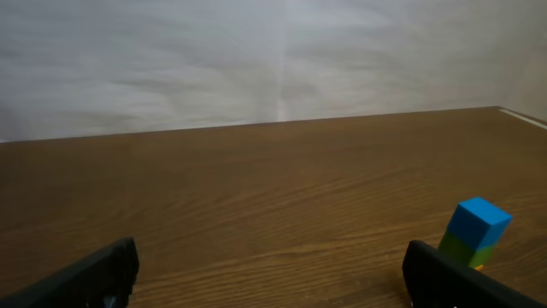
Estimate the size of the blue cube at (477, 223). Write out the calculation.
Physical span ≈ 4.0 cm
Opposite edges: (466, 244), (490, 202)
Apparent span = sqrt((490 - 466)^2 + (244 - 202)^2) = 48 px
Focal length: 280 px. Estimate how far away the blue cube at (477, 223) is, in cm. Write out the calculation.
Depth = focal length * physical span / apparent span = 280 * 4.0 / 48 = 23.3 cm
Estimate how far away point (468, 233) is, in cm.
22.7
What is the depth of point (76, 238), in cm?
33.4
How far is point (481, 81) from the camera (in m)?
0.850
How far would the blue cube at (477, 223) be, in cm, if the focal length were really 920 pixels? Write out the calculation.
Depth = focal length * physical span / apparent span = 920 * 4.0 / 48 = 76.7 cm
